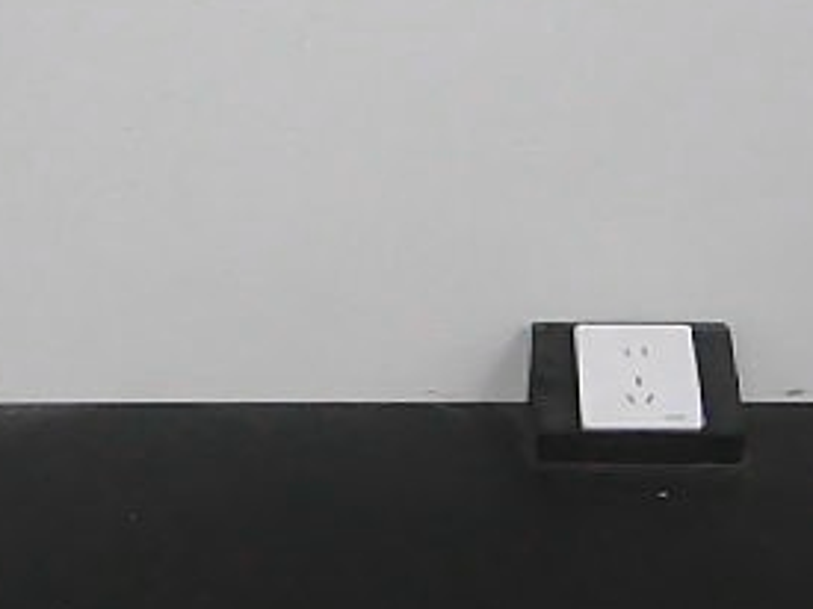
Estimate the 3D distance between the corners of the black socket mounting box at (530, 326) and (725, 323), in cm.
14.3
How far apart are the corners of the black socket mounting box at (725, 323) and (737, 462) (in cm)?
11.1
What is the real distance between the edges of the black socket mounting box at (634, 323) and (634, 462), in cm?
10.5
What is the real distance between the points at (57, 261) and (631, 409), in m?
0.42
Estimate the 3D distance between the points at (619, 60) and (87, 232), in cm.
39.4
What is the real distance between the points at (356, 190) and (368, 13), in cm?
12.8
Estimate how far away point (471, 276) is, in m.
1.07
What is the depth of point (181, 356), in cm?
109.0
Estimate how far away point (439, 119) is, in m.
1.02
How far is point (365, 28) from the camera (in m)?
0.99
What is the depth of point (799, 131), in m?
1.01
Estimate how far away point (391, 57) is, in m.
0.99
